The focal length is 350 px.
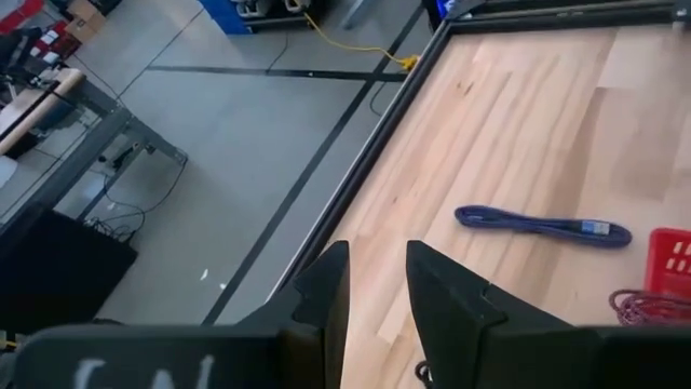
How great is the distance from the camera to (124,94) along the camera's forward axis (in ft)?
13.063

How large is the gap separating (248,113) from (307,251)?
2.348 metres

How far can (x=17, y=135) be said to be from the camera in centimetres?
203.0

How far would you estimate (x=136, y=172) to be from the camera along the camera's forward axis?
9.347 ft

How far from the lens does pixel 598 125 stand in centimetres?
41.8

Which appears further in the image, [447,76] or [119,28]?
[119,28]

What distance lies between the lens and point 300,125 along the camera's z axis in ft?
7.341

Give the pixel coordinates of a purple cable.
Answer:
(541, 225)

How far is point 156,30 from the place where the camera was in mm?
4727

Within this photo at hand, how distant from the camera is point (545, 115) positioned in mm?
459

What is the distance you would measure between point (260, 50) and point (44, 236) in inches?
87.55

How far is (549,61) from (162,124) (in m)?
3.343

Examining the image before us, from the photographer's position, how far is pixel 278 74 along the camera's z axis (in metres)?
2.791

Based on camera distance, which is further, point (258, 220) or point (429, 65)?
point (258, 220)

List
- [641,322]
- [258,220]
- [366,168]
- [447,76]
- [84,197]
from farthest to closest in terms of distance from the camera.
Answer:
[84,197]
[258,220]
[447,76]
[366,168]
[641,322]

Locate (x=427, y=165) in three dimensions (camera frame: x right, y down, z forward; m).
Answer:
(0.112, -0.046, 0.501)

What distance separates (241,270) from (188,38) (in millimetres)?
3686

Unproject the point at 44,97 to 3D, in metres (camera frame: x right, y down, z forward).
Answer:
(-1.865, -0.617, 2.127)
